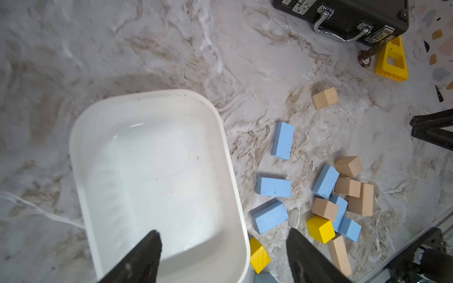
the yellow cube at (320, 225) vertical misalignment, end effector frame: Down 16 cm.
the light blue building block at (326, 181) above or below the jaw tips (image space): Above.
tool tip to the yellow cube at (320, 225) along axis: 13 cm.
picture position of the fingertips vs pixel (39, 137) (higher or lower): Lower.
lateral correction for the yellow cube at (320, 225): Right.
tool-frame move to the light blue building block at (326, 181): Right 20 cm, then down 11 cm, then forward 18 cm.
